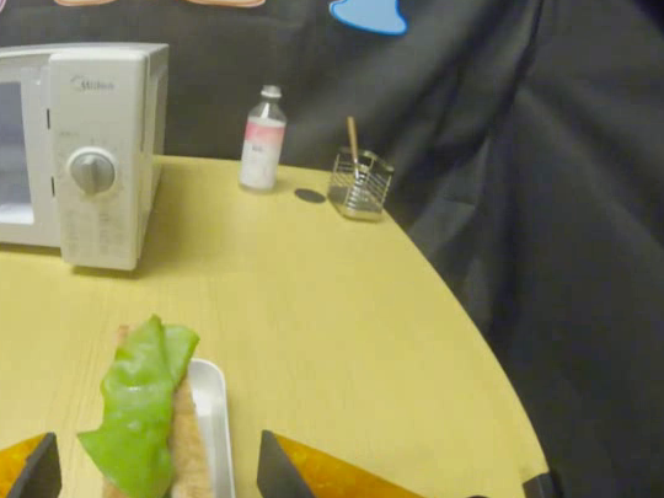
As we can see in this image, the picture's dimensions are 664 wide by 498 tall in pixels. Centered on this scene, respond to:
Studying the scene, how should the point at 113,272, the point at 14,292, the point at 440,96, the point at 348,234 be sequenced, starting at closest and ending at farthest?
the point at 14,292
the point at 113,272
the point at 348,234
the point at 440,96

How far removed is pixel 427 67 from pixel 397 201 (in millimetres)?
342

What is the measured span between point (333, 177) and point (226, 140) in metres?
0.21

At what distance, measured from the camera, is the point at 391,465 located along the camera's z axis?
0.915 feet

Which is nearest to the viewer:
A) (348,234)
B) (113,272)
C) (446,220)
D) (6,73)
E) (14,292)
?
(6,73)

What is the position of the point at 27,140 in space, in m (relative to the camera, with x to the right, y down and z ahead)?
(-0.262, -0.124, 0.265)

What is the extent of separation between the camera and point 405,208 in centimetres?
90.6

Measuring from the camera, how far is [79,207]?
0.29 m

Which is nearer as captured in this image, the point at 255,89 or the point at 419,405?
the point at 419,405

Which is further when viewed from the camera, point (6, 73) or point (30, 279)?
point (30, 279)

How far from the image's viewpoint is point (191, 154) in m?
0.66

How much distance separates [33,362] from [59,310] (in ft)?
0.23

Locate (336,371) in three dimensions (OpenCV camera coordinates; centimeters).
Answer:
(1.0, 12.5, 34.7)

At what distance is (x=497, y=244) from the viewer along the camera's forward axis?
884 millimetres

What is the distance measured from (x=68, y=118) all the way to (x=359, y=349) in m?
0.36

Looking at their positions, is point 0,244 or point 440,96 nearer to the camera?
point 0,244

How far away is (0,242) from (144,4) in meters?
0.48

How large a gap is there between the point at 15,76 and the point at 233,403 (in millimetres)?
370

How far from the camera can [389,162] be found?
2.674 feet

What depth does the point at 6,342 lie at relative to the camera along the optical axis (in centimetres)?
23.0

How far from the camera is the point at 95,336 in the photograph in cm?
27.8

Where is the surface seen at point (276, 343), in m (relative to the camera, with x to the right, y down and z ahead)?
(-0.049, 0.098, 0.350)

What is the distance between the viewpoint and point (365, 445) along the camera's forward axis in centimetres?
28.7
